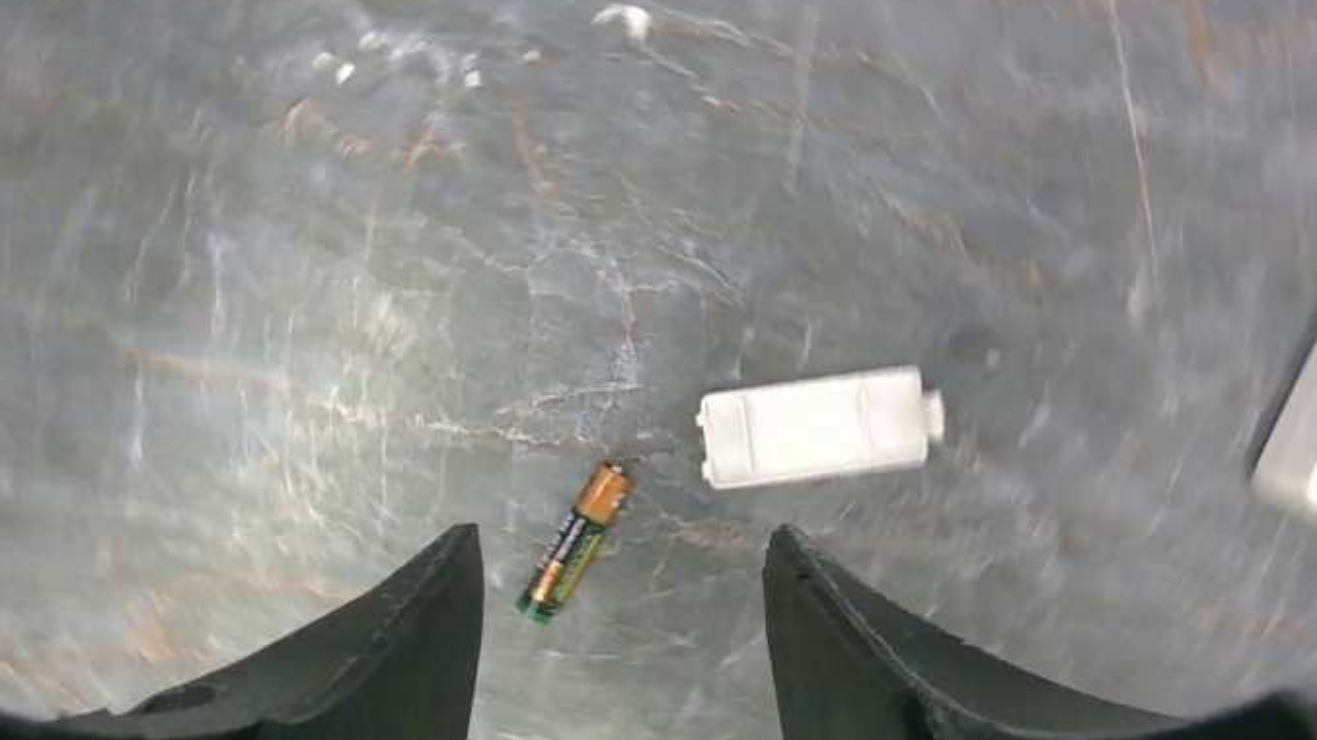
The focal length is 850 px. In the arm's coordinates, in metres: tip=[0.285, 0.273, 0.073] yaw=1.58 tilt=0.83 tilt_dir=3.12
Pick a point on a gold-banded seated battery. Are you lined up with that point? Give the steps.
Gold-banded seated battery: pixel (583, 528)
Spot straight below the gripper: (617, 499)
Error right in the picture: about -0.008 m
Error up in the picture: about -0.007 m
Picture right, in the arm's axes = (cos(yaw), sin(yaw)) = (cos(1.58), sin(1.58)) = (-0.009, 1.000)
Picture up, in the arm's axes = (-sin(yaw), cos(yaw)) = (-1.000, -0.009)
Move = error right * picture right + error up * picture up = -0.008 * (-0.009, 1.000) + (-0.007) * (-1.000, -0.009) = (0.007, -0.008) m
New position = tip + move = (0.285, 0.273) + (0.007, -0.008) = (0.292, 0.265) m
Length of the move = sqrt(0.007^2 + (-0.008)^2) = 0.011 m
Lined up (within 0.02 m)? 0.011 < 0.02, so yes
